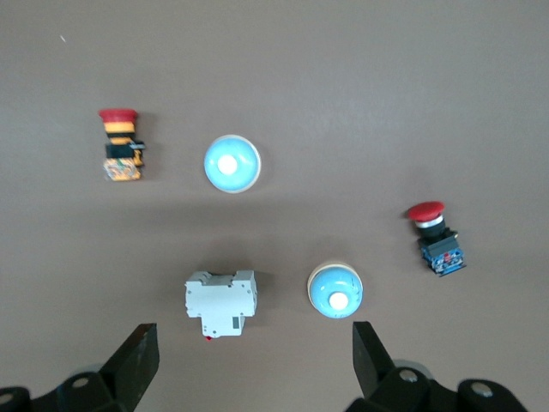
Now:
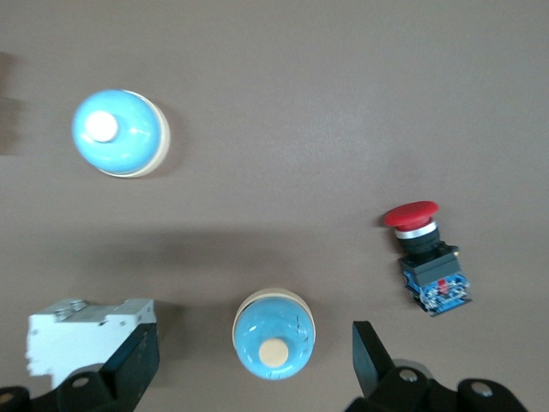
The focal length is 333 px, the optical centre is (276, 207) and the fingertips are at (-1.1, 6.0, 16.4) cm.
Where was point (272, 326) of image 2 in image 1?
[335, 285]
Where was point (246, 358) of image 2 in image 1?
[319, 305]
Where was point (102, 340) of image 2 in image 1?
[231, 296]
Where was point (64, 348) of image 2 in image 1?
[208, 301]
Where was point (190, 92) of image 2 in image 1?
[273, 131]
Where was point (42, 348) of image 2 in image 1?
[194, 301]
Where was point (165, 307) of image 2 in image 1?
[261, 275]
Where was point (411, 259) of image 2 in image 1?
[426, 240]
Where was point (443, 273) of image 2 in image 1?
[447, 249]
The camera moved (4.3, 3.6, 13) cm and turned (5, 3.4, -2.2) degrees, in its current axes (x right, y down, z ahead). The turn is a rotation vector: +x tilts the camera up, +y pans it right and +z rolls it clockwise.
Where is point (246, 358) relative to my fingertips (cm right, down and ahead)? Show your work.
Match in image 1: (319, 305)
Lens distortion: small
Without the rotation = (319, 305) rotated by (-5, -3.4, 2.2) degrees = (296, 338)
Parallax in x = 296 - 246 = 50 px
Pixels from centre = 296 - 276 = 20 px
Depth = (focal length · move right - pixels from centre · move ahead) / parallax = (333 · 4.3 - 20 · 13) / 50 = (1431.9 - 260) / 50 = 1171.9 / 50 = 23.4 cm
Right of the camera = (x - centre x) · depth / focal length = (246 - 276) · 23.4 / 333 = -2.1 cm
Down from the camera = (y - centre y) · depth / focal length = (358 - 207) · 23.4 / 333 = 10.6 cm
Offset = (right, down, depth) - fingertips = (-2.1, 10.6, 23.4) - (-1.1, 6.0, 16.4) = (-1.0, 4.6, 7.0) cm
Between the fingers? no
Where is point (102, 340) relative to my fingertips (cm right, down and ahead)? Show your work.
Match in image 1: (231, 296)
Lens distortion: small
Without the rotation = (231, 296) rotated by (-5, -3.4, 2.2) degrees = (205, 327)
Parallax in x = 205 - 102 = 103 px
Pixels from centre = 205 - 276 = -71 px
Depth = (focal length · move right - pixels from centre · move ahead) / parallax = (333 · 4.3 - (-71) · 13) / 103 = (1431.9 - (-923)) / 103 = 2354.9 / 103 = 22.9 cm
Right of the camera = (x - centre x) · depth / focal length = (102 - 276) · 22.9 / 333 = -12.0 cm
Down from the camera = (y - centre y) · depth / focal length = (340 - 207) · 22.9 / 333 = 9.1 cm
Offset = (right, down, depth) - fingertips = (-12.0, 9.1, 22.9) - (-1.1, 6.0, 16.4) = (-10.9, 3.1, 6.5) cm
Between the fingers? no
